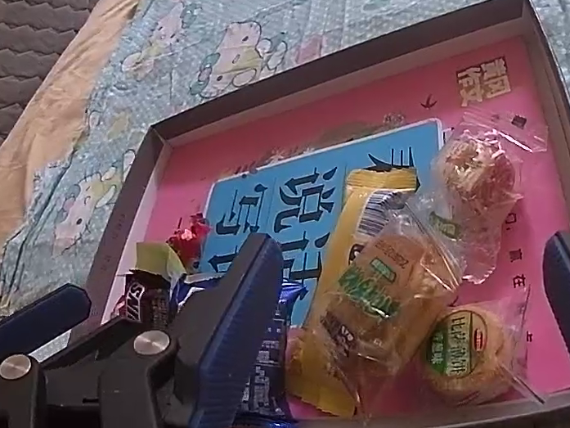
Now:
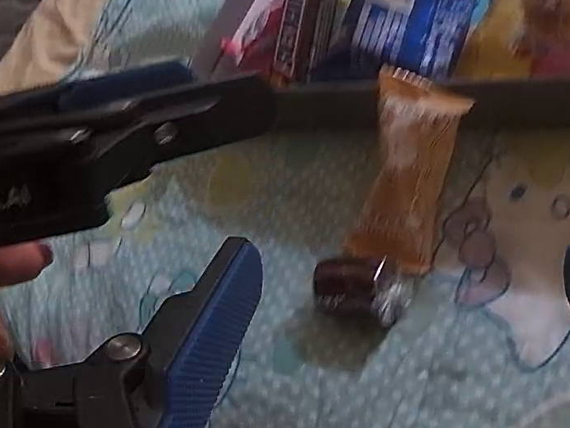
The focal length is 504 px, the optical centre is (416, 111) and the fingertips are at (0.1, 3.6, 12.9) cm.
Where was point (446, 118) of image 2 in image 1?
out of view
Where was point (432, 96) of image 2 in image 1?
out of view
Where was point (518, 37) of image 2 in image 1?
[333, 359]
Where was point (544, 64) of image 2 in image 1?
[357, 399]
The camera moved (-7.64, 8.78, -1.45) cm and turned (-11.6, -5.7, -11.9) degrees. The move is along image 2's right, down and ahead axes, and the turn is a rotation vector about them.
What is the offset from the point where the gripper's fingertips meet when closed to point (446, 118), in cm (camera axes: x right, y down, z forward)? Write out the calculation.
Same point in image 1: out of view, so can't triangulate
Depth by eye ≈ 19.2 cm
Right of the camera = (x − centre x) × depth ÷ focal length = (446 − 416) × 19.2 ÷ 504 = 1.1 cm
Down from the camera = (y − centre y) × depth ÷ focal length = (118 − 111) × 19.2 ÷ 504 = 0.3 cm
Offset = (right, down, depth) − fingertips = (1.1, 0.3, 19.2) − (0.1, 3.6, 12.9) = (1.0, -3.3, 6.3) cm
Would the fingertips close on that exact spot? no
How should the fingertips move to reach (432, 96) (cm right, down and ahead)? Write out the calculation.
Same point in image 1: out of view, so can't triangulate
Depth by eye ≈ 19.6 cm
Right of the camera = (x − centre x) × depth ÷ focal length = (432 − 416) × 19.6 ÷ 504 = 0.6 cm
Down from the camera = (y − centre y) × depth ÷ focal length = (96 − 111) × 19.6 ÷ 504 = -0.6 cm
Offset = (right, down, depth) − fingertips = (0.6, -0.6, 19.6) − (0.1, 3.6, 12.9) = (0.5, -4.2, 6.7) cm
Would the fingertips close on that exact spot? no
